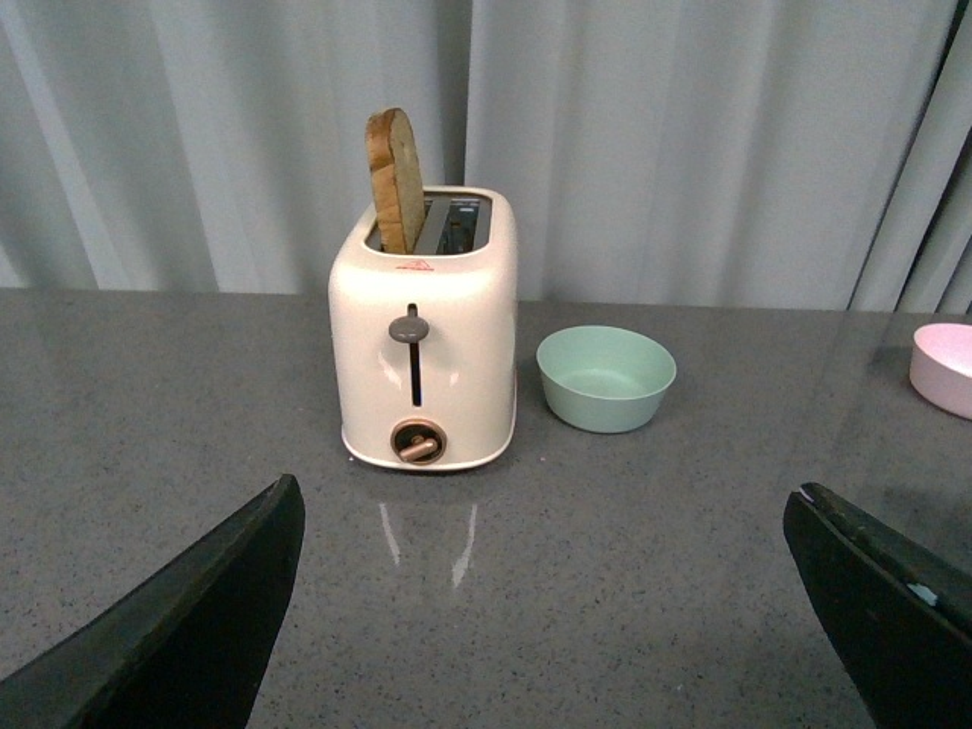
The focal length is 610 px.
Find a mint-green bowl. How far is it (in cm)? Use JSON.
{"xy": [609, 375], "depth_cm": 57.9}
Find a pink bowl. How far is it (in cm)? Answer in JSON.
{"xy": [943, 345], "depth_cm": 61.4}
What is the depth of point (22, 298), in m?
0.721
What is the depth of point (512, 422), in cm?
47.7
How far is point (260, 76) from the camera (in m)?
0.608
